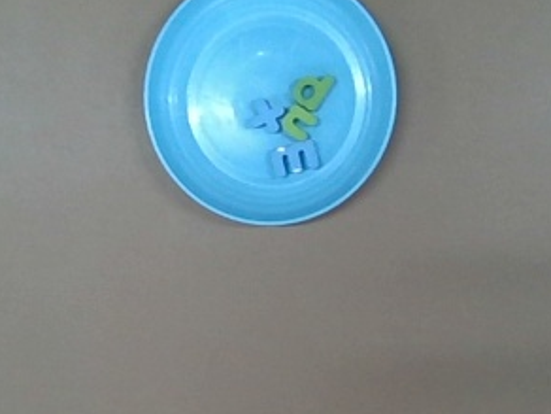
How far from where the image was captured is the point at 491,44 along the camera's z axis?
613mm

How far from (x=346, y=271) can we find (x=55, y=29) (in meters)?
0.311

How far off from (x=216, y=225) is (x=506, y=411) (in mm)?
300

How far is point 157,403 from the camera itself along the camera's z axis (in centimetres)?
62.8

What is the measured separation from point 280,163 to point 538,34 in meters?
0.232

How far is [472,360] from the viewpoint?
2.044 ft

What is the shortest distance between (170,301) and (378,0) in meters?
0.299

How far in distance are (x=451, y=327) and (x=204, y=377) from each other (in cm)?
21.8

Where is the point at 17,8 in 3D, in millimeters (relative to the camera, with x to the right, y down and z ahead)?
(-210, -160, 619)

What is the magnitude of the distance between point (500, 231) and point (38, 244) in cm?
39.2

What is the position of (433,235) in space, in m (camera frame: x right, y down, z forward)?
(0.132, 0.025, 0.619)

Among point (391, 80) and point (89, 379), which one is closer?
point (391, 80)

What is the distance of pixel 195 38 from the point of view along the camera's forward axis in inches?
23.84

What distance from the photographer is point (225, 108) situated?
2.010 ft

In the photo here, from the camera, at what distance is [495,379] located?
2.045 feet

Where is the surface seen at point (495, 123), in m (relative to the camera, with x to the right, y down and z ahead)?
(0.180, -0.066, 0.615)

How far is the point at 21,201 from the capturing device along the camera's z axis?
62.4 cm

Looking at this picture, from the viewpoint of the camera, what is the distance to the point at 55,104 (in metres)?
0.621

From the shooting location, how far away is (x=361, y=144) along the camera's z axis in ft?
1.983
